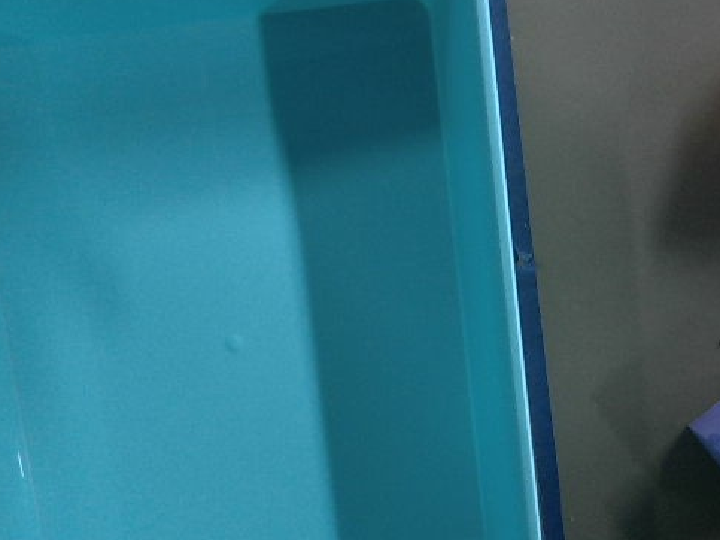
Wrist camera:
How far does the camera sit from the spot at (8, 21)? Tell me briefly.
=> Maybe 0.308 meters.
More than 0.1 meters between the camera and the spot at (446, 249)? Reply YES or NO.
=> YES
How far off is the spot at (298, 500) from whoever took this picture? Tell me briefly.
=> About 0.342 meters from the camera.
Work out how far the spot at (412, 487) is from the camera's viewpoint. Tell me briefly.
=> Roughly 0.339 meters.
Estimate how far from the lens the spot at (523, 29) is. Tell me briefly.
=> Roughly 0.322 meters from the viewpoint.
